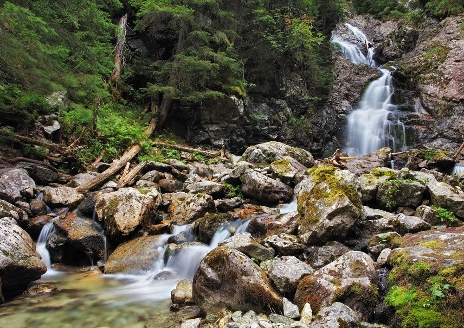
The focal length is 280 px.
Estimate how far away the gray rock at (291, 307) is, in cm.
337.9
